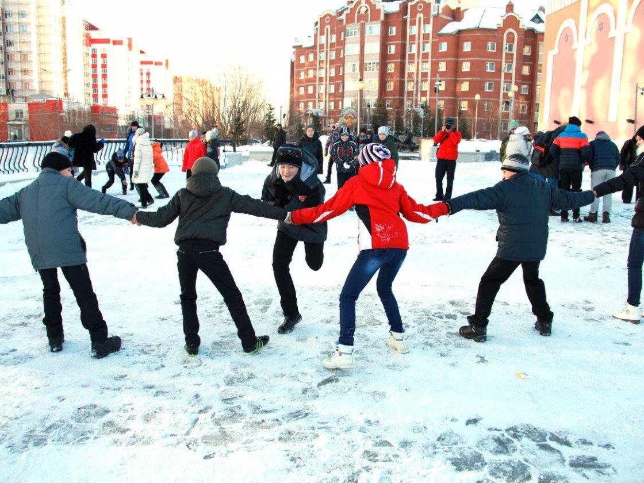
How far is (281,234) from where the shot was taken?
4215 mm

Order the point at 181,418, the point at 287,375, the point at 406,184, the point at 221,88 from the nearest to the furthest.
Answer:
the point at 181,418 < the point at 287,375 < the point at 406,184 < the point at 221,88

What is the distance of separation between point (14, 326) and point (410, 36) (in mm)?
79979

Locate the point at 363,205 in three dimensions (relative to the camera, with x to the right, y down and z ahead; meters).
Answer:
(0.27, -0.23, 3.58)

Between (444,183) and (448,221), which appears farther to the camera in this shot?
(444,183)

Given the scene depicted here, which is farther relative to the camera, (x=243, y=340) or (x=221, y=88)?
(x=221, y=88)

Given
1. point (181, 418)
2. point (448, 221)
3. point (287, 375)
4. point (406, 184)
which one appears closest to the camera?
point (181, 418)

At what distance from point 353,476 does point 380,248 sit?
1.48 metres

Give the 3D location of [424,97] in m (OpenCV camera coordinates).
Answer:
(14.42, -20.22, 76.95)

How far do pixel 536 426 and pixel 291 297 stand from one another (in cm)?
206

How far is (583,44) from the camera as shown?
3094 centimetres

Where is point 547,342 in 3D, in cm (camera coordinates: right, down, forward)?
(171, 76, 414)

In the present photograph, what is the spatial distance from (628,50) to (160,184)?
997 inches

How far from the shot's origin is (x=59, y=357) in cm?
383

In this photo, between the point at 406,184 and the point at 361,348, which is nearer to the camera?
the point at 361,348

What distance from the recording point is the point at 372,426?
9.59 feet

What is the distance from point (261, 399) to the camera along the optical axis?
10.6 feet

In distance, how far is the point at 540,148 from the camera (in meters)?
9.29

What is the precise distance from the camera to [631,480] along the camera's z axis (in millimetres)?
2462

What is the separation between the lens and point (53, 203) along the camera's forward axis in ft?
12.2

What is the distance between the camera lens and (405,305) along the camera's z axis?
5.01 m

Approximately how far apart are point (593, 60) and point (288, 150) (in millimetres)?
31435

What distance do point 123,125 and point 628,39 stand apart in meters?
66.2
